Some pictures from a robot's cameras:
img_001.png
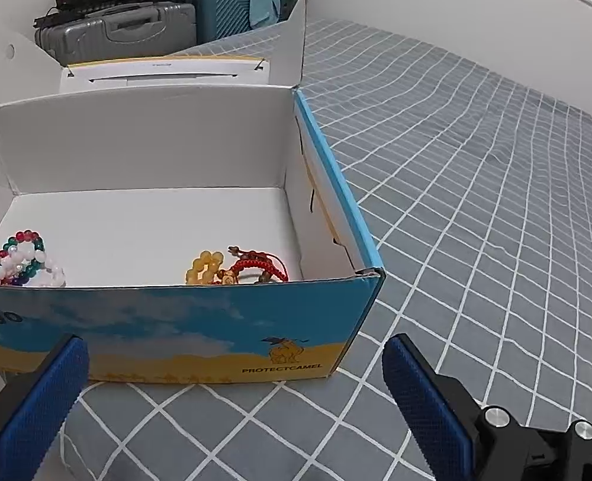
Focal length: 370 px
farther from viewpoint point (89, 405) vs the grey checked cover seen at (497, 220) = grey checked cover seen at (497, 220)
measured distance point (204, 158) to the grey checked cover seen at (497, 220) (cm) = 38.7
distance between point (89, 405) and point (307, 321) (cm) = 16.1
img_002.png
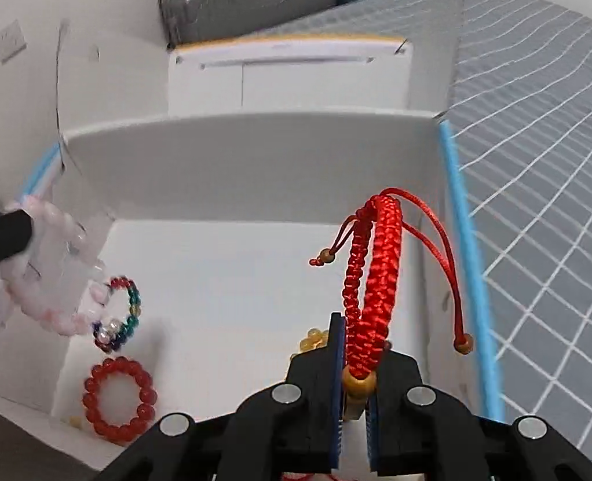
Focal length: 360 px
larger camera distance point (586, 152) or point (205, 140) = point (586, 152)
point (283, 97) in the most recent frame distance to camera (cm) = 45.1
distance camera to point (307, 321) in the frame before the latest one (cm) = 19.2
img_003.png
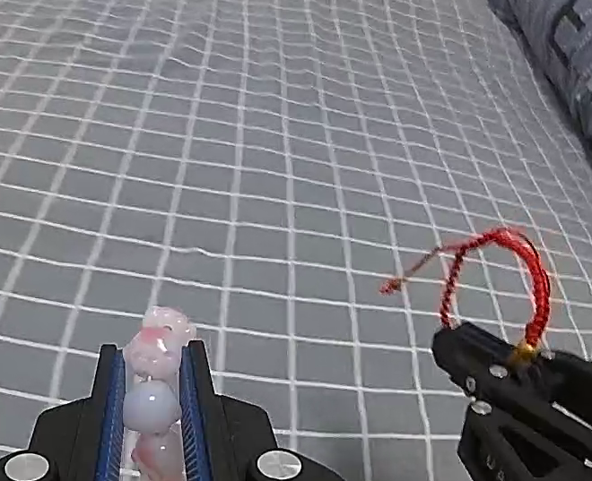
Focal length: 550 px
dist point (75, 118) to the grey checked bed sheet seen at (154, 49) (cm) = 18.2
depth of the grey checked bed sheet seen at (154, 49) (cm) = 63.2
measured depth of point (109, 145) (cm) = 48.0
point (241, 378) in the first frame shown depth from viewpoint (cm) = 23.3
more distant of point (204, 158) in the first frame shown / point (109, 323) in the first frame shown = point (204, 158) in the first frame shown
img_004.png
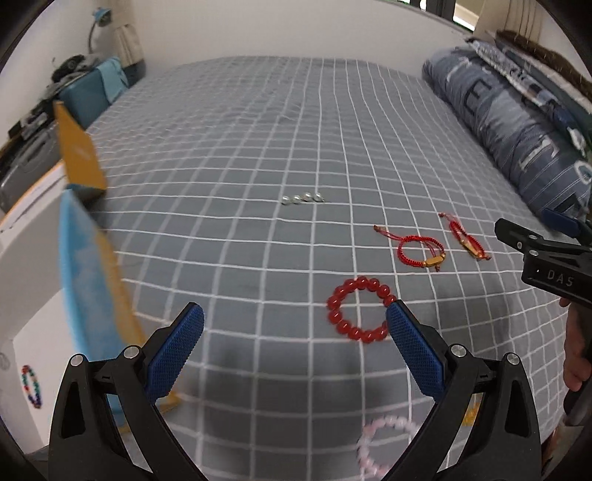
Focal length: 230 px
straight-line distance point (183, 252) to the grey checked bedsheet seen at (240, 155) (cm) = 22.0
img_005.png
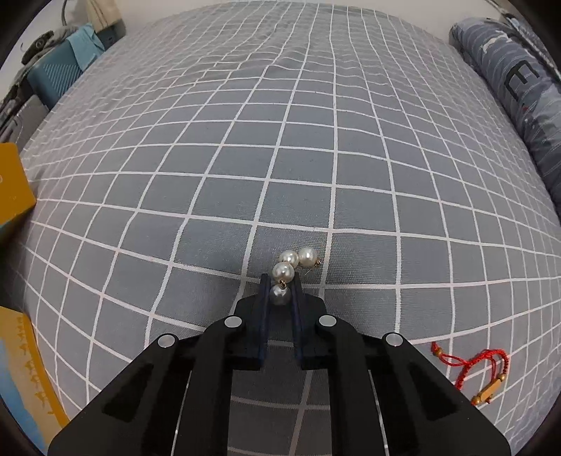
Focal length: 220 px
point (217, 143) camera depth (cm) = 17.9
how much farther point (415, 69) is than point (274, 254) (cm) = 16.9
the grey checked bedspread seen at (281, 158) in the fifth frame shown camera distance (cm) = 16.9
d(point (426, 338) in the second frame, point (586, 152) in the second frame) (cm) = 39.6
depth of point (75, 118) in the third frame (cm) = 49.7
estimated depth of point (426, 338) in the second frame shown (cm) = 24.9
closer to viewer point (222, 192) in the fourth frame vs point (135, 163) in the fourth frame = point (222, 192) in the fourth frame
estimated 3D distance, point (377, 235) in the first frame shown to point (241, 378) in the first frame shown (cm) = 21.0
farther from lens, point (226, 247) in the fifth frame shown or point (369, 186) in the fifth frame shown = point (369, 186) in the fifth frame shown
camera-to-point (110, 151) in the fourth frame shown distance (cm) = 42.8
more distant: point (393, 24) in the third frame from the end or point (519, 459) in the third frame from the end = point (393, 24) in the third frame from the end
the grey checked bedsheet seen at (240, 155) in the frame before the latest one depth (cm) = 38.5
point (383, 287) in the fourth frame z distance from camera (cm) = 22.7
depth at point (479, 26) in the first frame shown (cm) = 94.2
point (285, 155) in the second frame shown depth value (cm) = 27.0
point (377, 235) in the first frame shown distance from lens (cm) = 37.4
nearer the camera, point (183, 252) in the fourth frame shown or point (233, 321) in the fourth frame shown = point (233, 321) in the fourth frame shown
